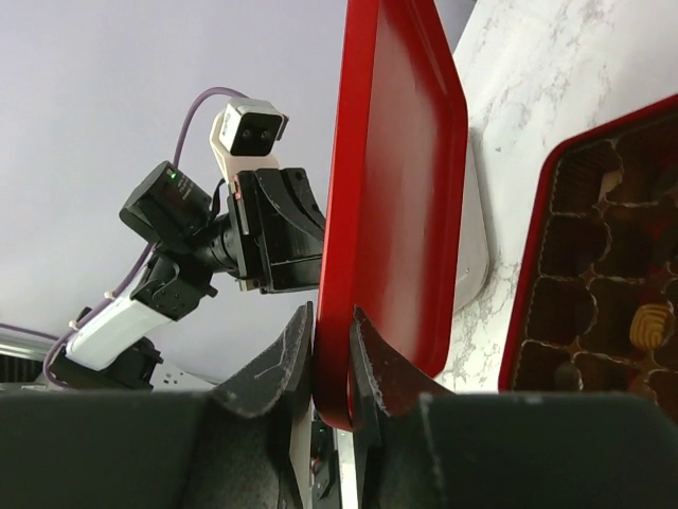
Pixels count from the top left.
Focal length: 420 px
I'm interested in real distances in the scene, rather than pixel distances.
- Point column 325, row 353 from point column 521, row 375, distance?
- approx 0.199 m
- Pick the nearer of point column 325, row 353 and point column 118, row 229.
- That would be point column 325, row 353.
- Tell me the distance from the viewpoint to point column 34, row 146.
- 0.765 m.
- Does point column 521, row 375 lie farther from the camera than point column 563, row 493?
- yep
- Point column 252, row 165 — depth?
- Depth: 0.354 m.
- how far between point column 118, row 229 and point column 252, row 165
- ~0.630 m
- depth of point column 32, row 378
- About 0.878 m.
